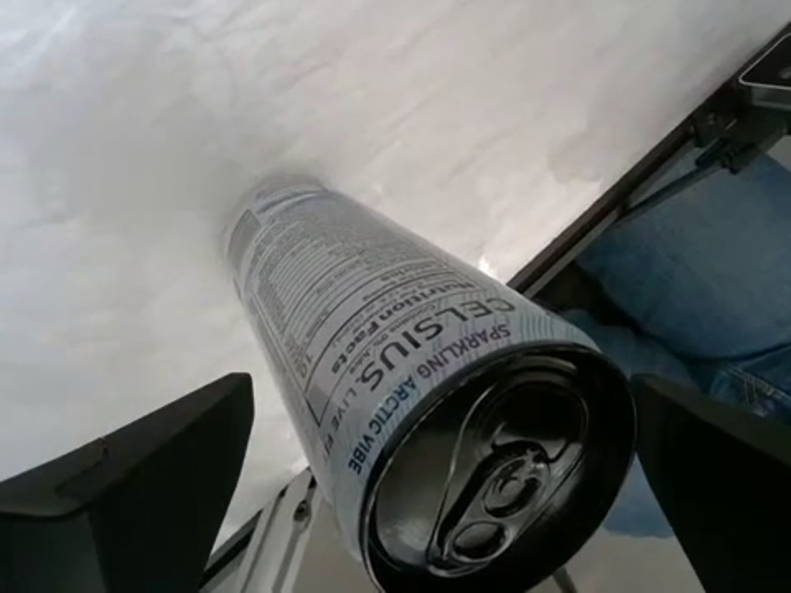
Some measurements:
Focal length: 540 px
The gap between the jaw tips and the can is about 28 millimetres.
